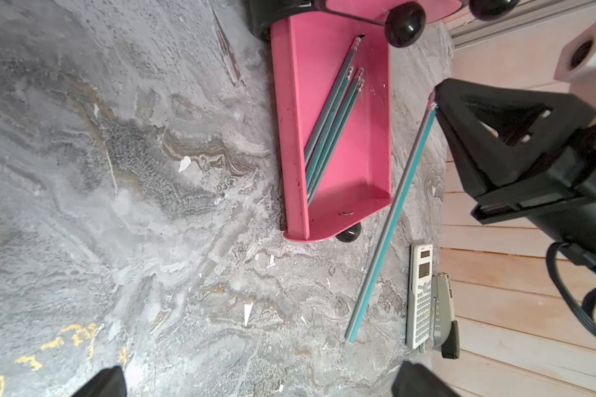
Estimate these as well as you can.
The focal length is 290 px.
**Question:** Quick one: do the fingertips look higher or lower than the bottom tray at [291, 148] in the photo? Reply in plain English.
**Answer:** In the photo, the fingertips appear lower than the bottom tray at [291, 148].

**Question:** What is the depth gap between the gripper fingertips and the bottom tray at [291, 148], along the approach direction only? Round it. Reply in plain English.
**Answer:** The gripper's remaining advance to be level with the bottom tray at [291, 148] is 7 in.

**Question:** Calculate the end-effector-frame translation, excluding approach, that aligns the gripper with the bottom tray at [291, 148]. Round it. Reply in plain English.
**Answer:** For a straight-on approach to the bottom tray at [291, 148], shift the end effector 1 in to the right and 1 in up.

